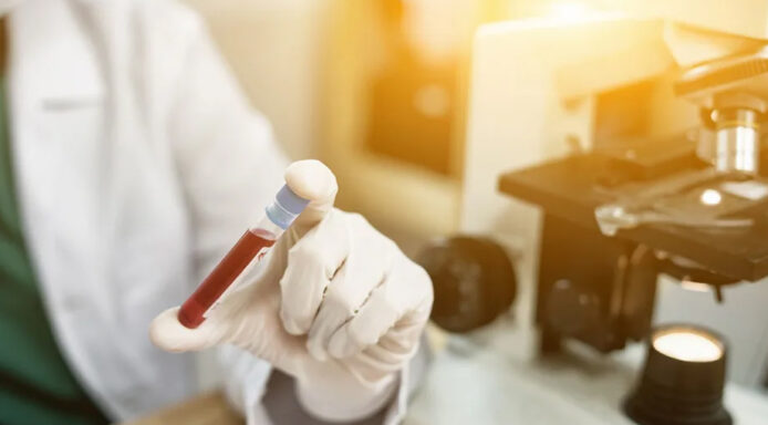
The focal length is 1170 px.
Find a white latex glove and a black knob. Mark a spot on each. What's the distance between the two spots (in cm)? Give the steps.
White latex glove: pixel (321, 307), depth ≈ 58.3 cm
Black knob: pixel (468, 281), depth ≈ 71.1 cm
Difference across the image ≈ 8.3 cm
Depth difference = 71.1 - 58.3 = 12.8 cm
Distance = sqrt(difference across the image^2 + depth difference^2) = sqrt(8.3^2 + 12.8^2) = 15.3 cm
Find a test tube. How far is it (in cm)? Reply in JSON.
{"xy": [241, 257], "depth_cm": 54.0}
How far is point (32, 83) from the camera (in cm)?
87.5
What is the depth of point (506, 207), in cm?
79.5
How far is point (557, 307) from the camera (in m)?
0.720
